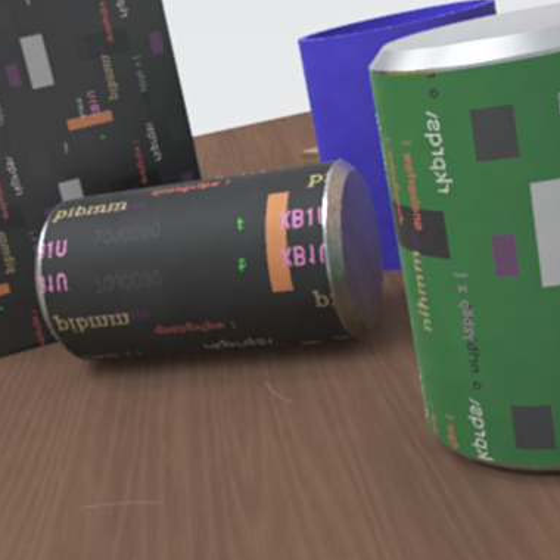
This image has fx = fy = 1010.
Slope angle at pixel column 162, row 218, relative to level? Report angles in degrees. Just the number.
39
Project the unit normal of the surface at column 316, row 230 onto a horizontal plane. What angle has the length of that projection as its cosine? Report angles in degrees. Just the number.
29
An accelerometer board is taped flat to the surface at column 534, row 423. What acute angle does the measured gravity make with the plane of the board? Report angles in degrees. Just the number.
0
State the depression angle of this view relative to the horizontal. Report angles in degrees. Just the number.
16
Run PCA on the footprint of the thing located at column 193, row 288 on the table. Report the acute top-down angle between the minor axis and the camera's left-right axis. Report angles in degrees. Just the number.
70
